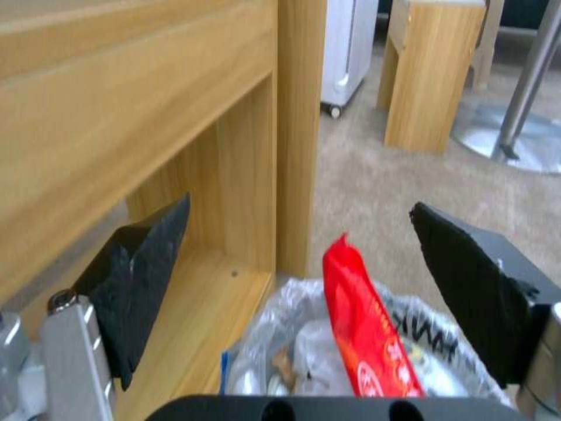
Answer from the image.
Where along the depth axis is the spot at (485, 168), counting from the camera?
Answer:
I'd estimate 42.6 inches.
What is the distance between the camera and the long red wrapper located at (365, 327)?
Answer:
That's 11.4 inches.
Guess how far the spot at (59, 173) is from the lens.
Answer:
It's 7.3 inches away.
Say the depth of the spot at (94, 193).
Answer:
Maybe 8.3 inches.
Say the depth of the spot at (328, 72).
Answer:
Somewhere near 50.6 inches.
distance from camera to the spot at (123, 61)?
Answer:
The camera is 8.6 inches from the spot at (123, 61).
